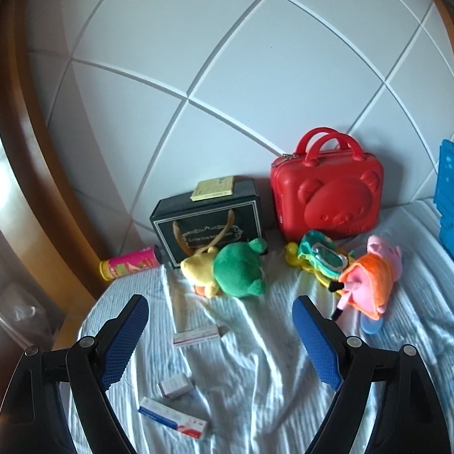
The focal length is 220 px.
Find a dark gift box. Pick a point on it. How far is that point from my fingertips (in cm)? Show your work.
Where the fingertips would meet: at (221, 294), depth ~ 13.1 cm
Dark gift box: at (203, 219), depth ~ 50.6 cm
Forward = object depth - fingertip depth = 50.6 - 13.1 = 37.5 cm
Right of the fingertips ~ -4.3 cm
Down from the fingertips ~ -7.9 cm
Distance = sqrt(forward**2 + right**2 + down**2) = sqrt(37.5**2 + (-4.3)**2 + (-7.9)**2) = 38.6 cm
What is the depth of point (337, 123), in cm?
46.5
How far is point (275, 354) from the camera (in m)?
0.342
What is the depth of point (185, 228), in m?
0.524
